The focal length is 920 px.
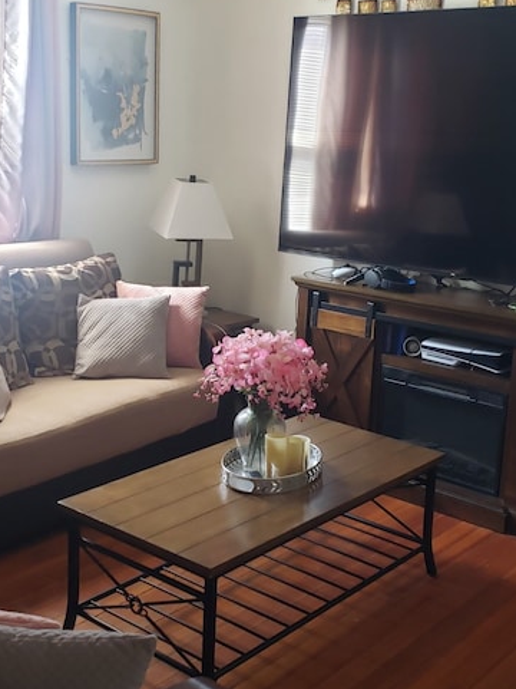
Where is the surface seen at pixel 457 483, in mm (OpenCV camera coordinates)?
(792, 547, 3714)

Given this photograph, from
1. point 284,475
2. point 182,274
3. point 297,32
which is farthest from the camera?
point 182,274

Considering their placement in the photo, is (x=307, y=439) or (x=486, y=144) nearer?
(x=307, y=439)

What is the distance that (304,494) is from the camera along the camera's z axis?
8.77 ft

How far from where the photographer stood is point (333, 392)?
3993mm

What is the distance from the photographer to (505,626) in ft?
9.52

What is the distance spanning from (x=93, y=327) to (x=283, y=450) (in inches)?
50.7

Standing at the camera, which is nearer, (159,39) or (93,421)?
(93,421)

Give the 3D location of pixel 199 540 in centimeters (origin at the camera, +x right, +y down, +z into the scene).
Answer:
(-15, 50, 236)

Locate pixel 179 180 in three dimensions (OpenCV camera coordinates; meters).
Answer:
(-0.37, -0.77, 4.32)

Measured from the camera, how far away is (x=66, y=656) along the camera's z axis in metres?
1.31

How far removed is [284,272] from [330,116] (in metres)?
0.88

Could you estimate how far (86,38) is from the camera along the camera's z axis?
165 inches

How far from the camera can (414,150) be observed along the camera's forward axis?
3704 millimetres

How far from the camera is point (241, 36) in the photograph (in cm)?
451

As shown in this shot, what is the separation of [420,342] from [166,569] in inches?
54.8

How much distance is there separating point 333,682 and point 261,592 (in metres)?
0.38

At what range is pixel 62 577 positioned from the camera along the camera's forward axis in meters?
3.06

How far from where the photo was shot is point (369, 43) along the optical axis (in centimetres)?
376

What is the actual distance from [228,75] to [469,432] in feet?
7.08

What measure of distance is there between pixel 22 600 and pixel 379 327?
1769 millimetres

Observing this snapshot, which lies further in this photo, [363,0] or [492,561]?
[363,0]

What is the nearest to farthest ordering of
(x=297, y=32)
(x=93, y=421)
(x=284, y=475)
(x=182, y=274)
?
(x=284, y=475), (x=93, y=421), (x=297, y=32), (x=182, y=274)
